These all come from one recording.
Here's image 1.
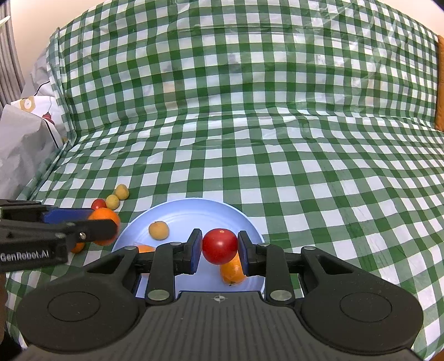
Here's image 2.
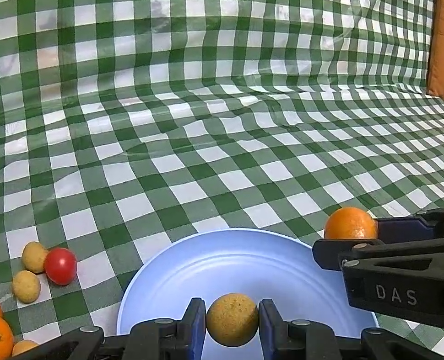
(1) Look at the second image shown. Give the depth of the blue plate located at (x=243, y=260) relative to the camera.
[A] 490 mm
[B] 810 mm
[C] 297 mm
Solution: C
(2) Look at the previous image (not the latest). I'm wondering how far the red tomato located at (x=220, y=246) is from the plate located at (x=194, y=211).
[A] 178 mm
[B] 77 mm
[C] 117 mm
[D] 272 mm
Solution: A
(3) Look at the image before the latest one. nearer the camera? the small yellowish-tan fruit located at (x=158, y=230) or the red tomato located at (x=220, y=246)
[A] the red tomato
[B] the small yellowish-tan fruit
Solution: A
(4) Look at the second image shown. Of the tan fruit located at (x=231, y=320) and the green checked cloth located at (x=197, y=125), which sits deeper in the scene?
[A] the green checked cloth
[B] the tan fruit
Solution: A
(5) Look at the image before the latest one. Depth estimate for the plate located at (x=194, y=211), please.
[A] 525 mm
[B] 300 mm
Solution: B
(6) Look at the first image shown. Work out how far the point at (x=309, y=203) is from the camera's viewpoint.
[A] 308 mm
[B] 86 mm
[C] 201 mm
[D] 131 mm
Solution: A
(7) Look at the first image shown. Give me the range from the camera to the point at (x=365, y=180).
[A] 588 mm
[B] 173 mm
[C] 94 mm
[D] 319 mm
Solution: D
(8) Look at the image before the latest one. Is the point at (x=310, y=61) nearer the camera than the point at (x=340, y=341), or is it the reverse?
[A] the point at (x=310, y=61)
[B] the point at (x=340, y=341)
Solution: B
